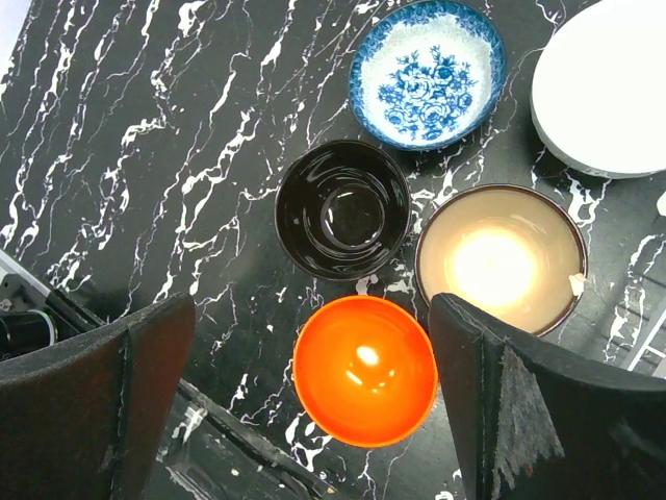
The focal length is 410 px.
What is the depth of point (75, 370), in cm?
7.8
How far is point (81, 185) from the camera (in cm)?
48.8
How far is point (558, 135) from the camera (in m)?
0.269
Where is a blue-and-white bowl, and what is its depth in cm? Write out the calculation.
Position in the image: (429, 68)
Edges: (362, 42), (492, 107)
Size in the image = √((492 − 362)² + (107 − 42)²) = 145 px
True size ≈ 11.6 cm
Distance from the camera = focal length × true size / size in the image = 410 × 11.6 / 145 = 32.8 cm
